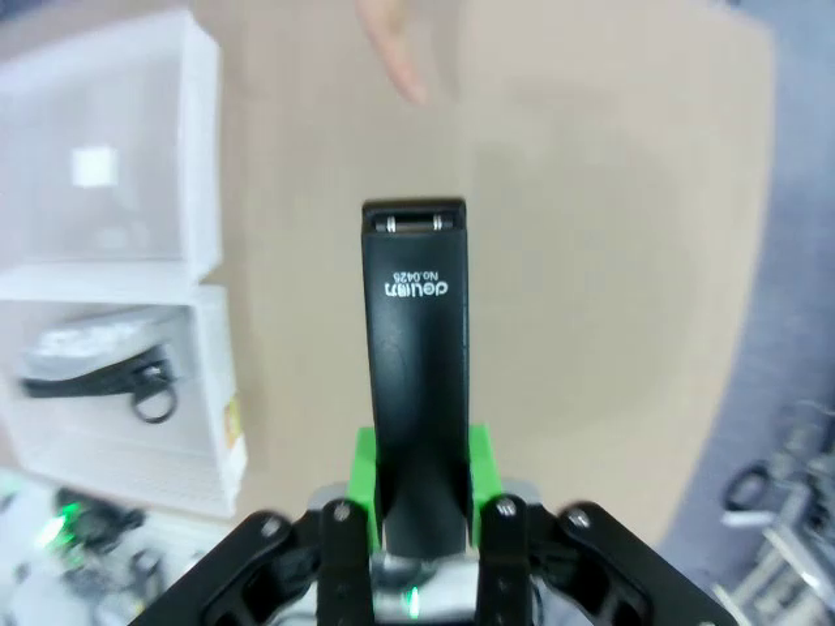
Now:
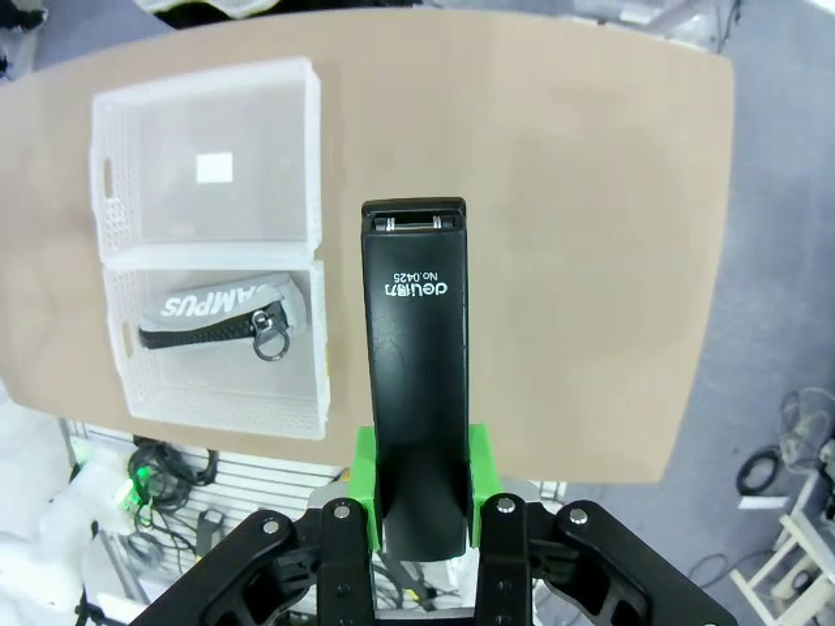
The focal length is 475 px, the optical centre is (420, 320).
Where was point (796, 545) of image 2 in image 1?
[780, 559]
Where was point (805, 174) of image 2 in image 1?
[804, 174]
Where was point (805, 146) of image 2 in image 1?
[805, 145]
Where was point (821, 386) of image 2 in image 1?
[812, 399]
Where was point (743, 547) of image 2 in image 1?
[726, 561]
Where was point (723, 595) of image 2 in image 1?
hidden
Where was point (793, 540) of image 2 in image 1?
[776, 553]
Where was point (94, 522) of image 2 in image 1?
[23, 564]
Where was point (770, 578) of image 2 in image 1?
[756, 592]
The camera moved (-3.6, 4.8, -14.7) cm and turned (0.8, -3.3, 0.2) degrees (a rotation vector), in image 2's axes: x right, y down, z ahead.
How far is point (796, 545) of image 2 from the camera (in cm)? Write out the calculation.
In image 1: (780, 559)
Lens distortion: too large to triangulate
Depth ≈ 163.5 cm
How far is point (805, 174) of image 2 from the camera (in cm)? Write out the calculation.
In image 1: (804, 174)
Lens distortion: too large to triangulate
Depth ≈ 120.0 cm
